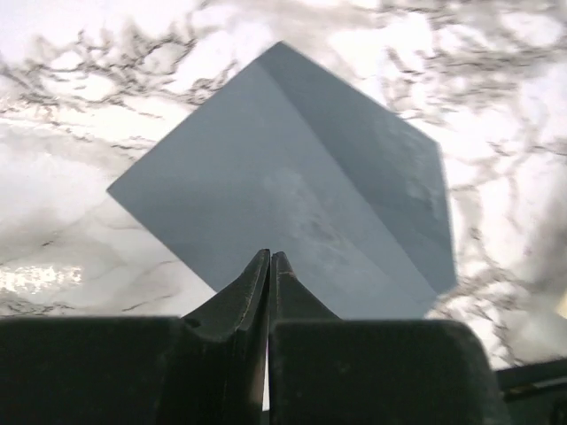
Input: How far does the point at [206, 198] lie from the point of view of this shot?
Output: 19.8 cm
Input: Check whether the distance from the camera to the point at [524, 50] is below 59 cm.
Output: Yep
Input: The point at [392, 252] is how far from the camera?
Output: 25.0 cm
Input: Depth reading at the point at [34, 220]?
Output: 16.9 cm
